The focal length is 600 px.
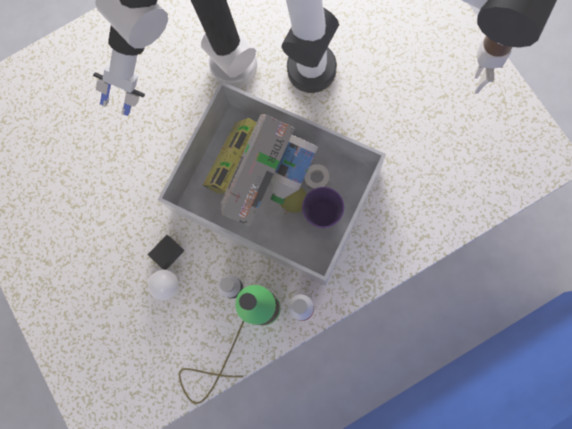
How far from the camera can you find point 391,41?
1.449 meters

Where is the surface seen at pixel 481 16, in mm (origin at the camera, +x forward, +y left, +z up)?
(851, -278, 282)

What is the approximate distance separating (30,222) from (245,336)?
58.0cm

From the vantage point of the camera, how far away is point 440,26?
57.05 inches

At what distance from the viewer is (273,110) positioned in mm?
1324

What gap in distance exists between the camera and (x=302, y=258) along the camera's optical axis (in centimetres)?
135.6

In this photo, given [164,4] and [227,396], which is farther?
[227,396]

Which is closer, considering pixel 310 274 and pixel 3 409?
pixel 310 274

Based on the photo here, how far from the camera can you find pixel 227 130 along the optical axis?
142.7 cm

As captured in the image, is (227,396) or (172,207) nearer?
(172,207)

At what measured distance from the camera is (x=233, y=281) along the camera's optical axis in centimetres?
126.8

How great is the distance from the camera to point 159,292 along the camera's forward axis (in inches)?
51.28

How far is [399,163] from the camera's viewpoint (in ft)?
4.556

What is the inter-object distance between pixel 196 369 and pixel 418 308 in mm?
861

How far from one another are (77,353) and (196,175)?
1.592 feet

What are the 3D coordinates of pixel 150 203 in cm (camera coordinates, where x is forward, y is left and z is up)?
(140.6, 31.9, 2.6)

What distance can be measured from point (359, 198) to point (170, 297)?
48.2 centimetres
